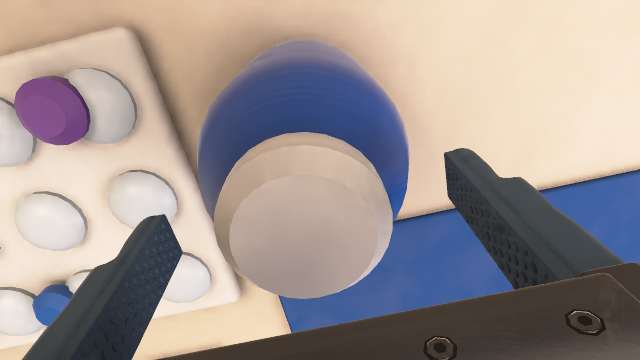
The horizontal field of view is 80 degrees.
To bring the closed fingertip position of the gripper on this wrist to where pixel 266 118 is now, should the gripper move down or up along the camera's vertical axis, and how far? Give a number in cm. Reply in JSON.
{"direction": "up", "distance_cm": 3.4}

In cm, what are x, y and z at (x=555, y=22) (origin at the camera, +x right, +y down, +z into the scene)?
(16.3, -10.9, 26.4)

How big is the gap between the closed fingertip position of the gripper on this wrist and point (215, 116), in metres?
0.06

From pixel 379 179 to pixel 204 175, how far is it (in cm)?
7.9

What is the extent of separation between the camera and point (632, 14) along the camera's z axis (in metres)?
0.26

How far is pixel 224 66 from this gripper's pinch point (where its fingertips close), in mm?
160

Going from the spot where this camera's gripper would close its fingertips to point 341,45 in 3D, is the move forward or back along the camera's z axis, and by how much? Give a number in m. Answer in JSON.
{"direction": "forward", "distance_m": 0.113}

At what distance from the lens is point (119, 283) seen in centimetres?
11.4

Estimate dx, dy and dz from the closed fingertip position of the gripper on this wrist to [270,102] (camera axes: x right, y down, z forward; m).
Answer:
(-0.015, -0.041, 0.001)

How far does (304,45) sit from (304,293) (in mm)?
140

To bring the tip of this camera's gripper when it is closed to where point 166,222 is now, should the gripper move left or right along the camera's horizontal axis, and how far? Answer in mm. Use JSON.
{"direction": "left", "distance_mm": 56}

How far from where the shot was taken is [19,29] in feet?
0.83

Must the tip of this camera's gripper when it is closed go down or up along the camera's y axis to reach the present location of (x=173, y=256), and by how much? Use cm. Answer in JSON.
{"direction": "down", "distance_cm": 2.0}

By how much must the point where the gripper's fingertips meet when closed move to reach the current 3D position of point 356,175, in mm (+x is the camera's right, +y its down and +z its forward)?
(18, -11, -25)

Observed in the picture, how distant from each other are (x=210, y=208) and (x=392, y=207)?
0.08 metres

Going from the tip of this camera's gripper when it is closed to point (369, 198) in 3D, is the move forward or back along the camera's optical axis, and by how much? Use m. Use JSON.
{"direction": "back", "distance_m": 0.023}

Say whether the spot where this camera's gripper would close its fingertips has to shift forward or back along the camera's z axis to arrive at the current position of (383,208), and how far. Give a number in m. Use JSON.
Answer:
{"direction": "back", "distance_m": 0.018}

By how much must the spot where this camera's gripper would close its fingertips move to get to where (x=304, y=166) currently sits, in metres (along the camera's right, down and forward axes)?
(0.000, -0.014, -0.029)

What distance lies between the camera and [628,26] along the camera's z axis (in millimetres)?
267

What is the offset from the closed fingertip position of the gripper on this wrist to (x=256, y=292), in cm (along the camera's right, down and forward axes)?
(-5.4, 9.6, 20.5)
